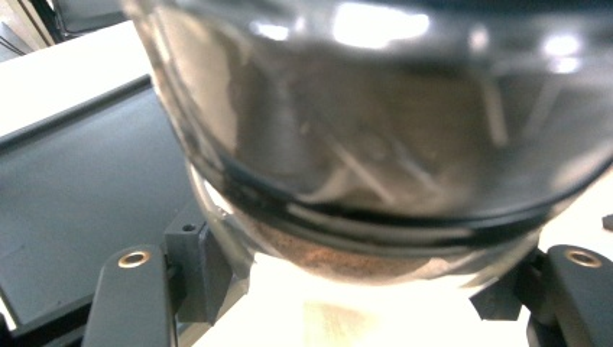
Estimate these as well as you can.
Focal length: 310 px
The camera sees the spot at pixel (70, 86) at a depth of 0.276 m.
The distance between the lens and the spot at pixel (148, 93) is 0.276 m.
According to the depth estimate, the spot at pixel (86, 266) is 0.180 m from the camera.
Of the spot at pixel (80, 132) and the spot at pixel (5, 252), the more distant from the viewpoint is the spot at pixel (80, 132).
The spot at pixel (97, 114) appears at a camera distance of 0.255 m.
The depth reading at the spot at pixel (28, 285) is 0.172 m.
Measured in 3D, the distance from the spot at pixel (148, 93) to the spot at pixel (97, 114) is 0.044 m.
